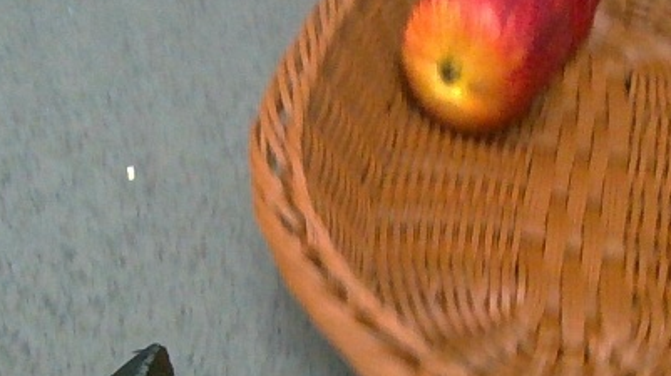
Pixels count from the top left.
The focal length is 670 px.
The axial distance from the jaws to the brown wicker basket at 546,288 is 12.4 centimeters.
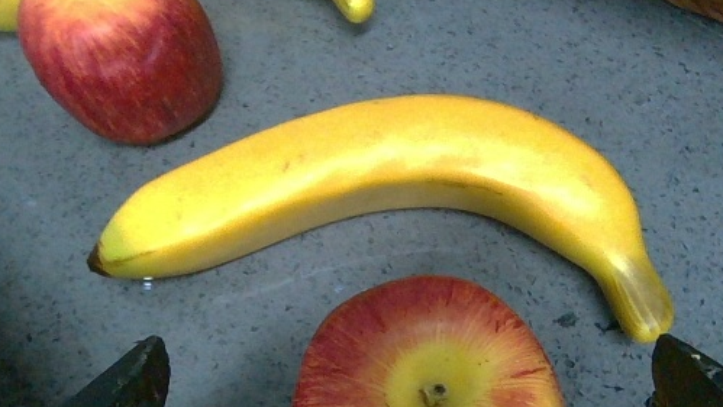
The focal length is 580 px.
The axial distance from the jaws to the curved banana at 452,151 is 9.9 centimeters.
